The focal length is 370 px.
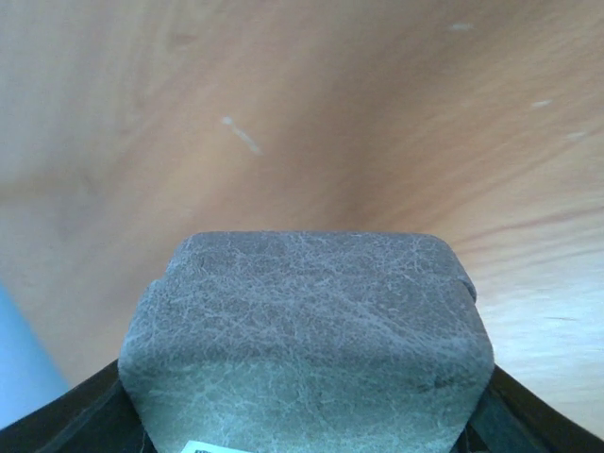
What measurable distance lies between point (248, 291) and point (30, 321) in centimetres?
73.1

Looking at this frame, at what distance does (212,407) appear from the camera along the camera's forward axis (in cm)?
6.5

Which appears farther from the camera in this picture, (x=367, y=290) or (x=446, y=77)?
(x=446, y=77)

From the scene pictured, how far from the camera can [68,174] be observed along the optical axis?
14.69 inches

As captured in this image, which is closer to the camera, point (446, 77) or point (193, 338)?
point (193, 338)

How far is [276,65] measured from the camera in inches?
8.10

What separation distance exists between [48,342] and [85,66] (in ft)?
1.697

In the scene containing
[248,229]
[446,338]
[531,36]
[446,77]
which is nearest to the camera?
[446,338]

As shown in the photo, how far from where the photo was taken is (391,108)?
18.1cm

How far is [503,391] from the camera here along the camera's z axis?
6.2 centimetres

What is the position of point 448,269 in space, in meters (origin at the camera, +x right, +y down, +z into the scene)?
(0.031, 0.009, 0.077)

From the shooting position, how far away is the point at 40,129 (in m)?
0.371

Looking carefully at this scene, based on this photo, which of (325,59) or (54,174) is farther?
(54,174)

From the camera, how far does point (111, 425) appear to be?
0.203 ft

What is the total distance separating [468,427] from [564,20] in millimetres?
148

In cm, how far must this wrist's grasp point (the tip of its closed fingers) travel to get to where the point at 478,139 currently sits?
12.7

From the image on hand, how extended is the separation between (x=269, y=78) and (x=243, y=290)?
170 millimetres

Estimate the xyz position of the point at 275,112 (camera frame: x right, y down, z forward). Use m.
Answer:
(-0.016, -0.066, 0.218)

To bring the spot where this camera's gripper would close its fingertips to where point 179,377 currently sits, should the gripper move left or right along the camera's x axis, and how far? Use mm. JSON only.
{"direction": "left", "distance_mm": 22}

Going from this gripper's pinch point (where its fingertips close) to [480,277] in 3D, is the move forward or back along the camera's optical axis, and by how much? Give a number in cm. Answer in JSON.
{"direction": "forward", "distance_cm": 9.3}

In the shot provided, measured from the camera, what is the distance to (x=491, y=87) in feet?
0.513

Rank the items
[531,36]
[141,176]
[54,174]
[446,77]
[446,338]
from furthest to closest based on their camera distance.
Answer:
1. [54,174]
2. [141,176]
3. [446,77]
4. [531,36]
5. [446,338]

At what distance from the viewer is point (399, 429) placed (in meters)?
0.067

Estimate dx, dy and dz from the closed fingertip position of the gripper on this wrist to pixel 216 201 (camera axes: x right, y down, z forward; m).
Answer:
(-0.064, -0.050, 0.176)

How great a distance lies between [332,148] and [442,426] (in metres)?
0.160

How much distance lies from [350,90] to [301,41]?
0.123 feet

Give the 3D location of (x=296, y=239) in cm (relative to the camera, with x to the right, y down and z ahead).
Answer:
(-0.1, 0.3, 8.7)
